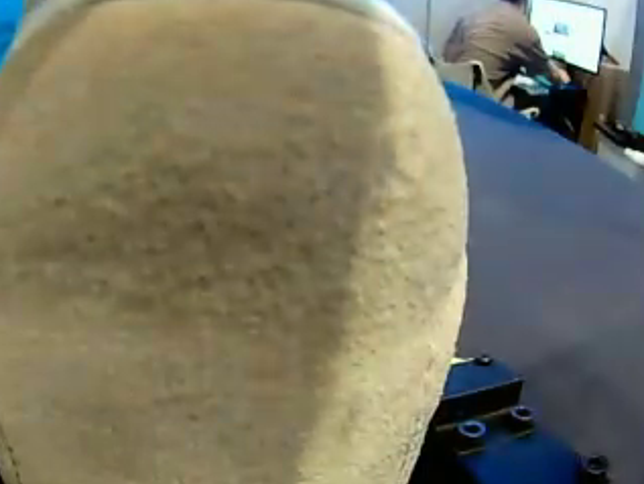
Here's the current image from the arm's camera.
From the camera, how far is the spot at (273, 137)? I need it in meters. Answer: It's 0.043 meters away.
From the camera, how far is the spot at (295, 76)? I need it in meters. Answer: It's 0.043 meters away.
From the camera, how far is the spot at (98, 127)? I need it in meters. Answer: It's 0.039 meters away.
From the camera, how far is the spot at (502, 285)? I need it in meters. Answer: It's 0.203 meters away.
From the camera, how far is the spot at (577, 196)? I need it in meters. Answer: It's 0.300 meters away.
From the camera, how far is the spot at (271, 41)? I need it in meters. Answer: It's 0.042 meters away.
